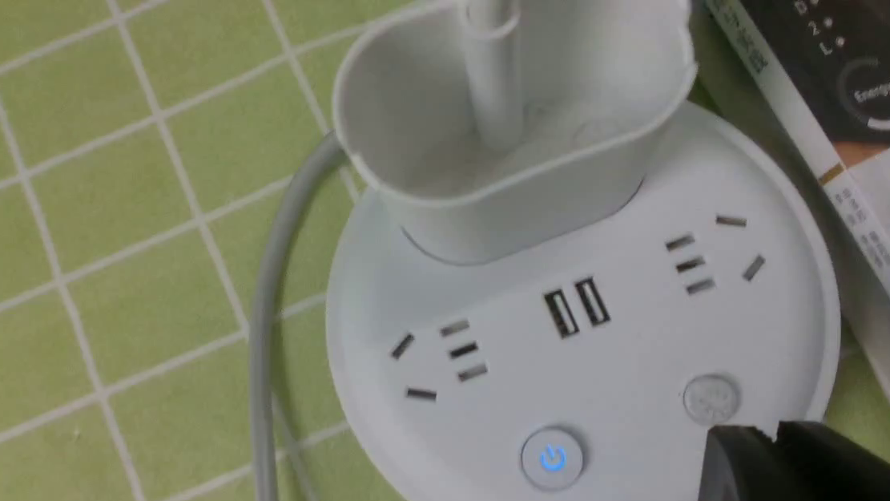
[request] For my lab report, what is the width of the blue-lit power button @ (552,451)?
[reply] Approx. 15 millimetres
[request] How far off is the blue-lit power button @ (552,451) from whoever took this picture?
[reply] Approx. 177 millimetres
